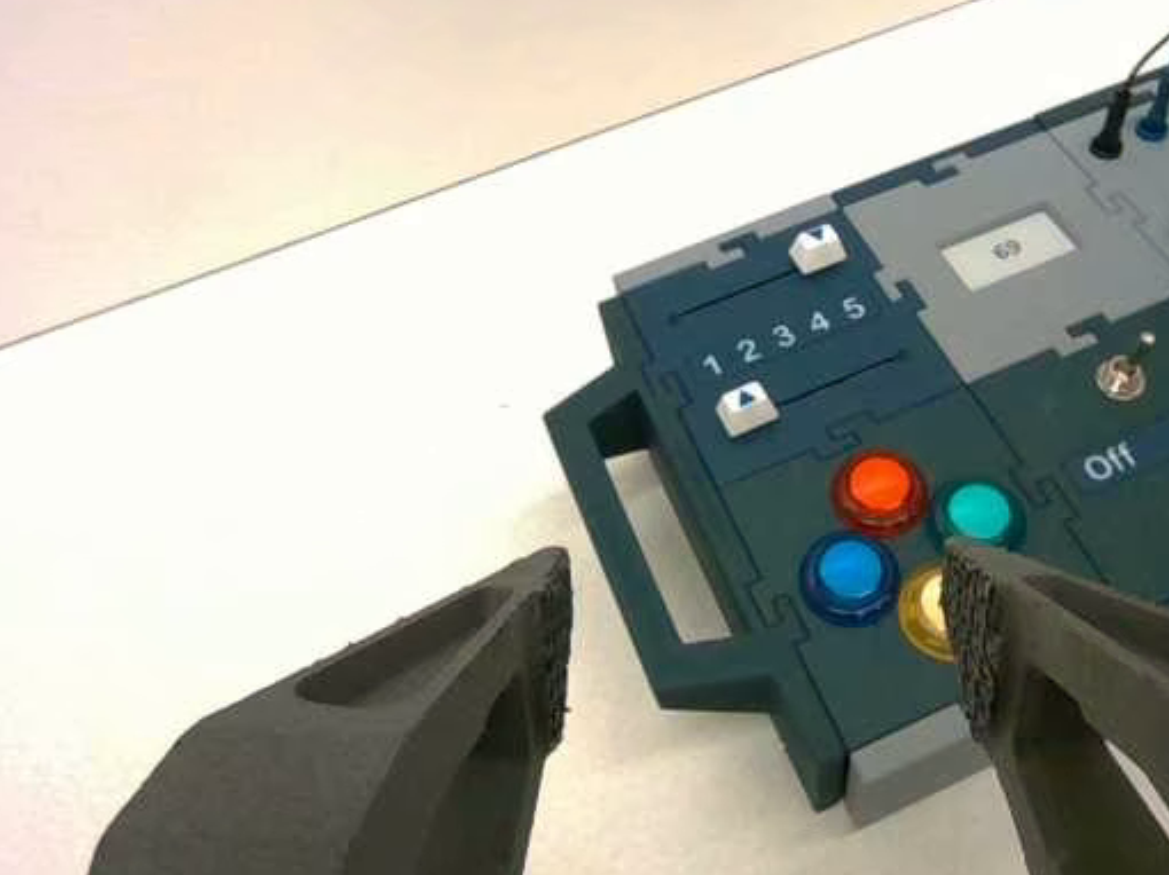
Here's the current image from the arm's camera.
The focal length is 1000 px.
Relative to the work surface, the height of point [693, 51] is 3.2 centimeters.
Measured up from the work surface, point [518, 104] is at 3.8 centimeters.
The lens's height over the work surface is 39.7 centimeters.
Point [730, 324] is 8.7 centimeters above the work surface.
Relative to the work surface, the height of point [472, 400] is 0.0 centimeters.
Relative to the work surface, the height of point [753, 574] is 8.8 centimeters.
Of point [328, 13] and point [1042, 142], point [328, 13] is higher.
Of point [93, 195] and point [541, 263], point [541, 263] is lower.
